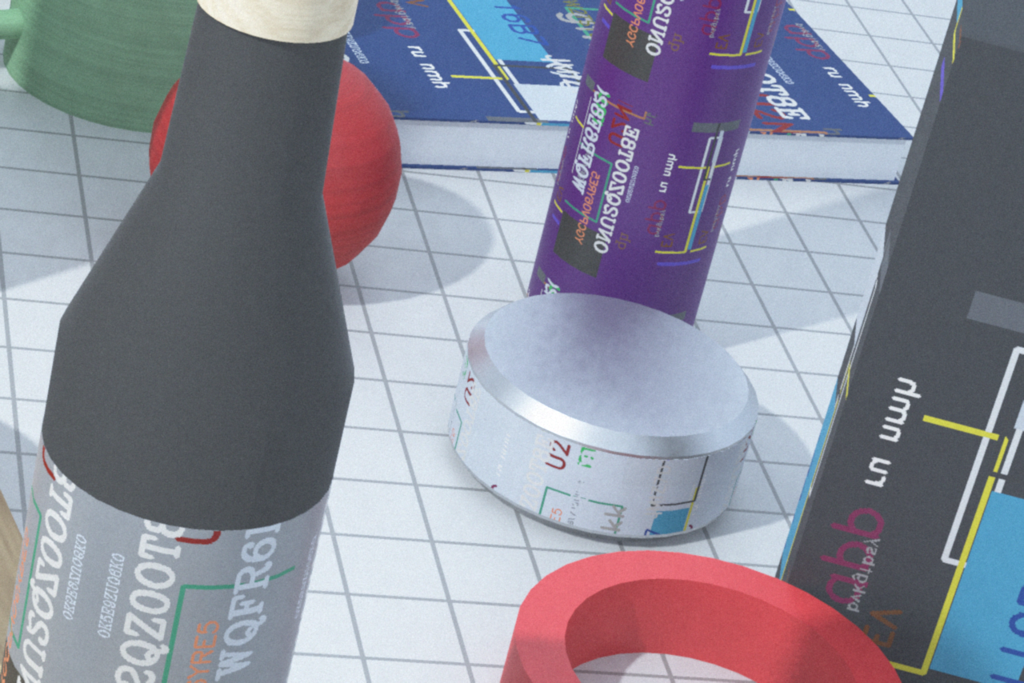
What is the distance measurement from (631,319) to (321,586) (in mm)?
143

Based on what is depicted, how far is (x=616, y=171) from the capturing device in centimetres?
89.4

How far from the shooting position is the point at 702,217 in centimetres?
90.5

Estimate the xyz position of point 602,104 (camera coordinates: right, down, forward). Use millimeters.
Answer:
(27, -70, 891)

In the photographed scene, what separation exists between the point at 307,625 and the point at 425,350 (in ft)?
0.51

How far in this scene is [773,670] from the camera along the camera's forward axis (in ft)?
2.58

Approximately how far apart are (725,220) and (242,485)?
0.47m

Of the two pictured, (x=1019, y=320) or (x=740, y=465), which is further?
(x=740, y=465)

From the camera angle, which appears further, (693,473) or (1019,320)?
(693,473)

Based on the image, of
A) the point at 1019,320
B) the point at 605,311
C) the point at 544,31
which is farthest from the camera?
the point at 544,31

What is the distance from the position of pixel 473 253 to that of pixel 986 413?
251 millimetres

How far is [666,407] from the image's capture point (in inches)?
32.90

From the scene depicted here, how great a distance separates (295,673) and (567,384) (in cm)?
13.1

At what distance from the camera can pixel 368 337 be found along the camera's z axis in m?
0.91

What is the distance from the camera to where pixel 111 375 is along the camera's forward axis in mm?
579

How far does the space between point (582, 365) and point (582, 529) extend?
48 millimetres

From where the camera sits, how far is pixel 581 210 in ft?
2.97

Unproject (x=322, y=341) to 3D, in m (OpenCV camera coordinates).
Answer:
(-0.037, 0.000, 0.586)

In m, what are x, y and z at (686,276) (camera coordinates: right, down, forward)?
(0.053, -0.020, 0.915)

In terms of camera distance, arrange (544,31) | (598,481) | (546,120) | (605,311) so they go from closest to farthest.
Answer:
(598,481)
(605,311)
(546,120)
(544,31)

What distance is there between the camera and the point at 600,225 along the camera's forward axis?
903mm

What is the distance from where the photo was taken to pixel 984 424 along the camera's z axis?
76.1cm

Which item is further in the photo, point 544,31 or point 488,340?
point 544,31
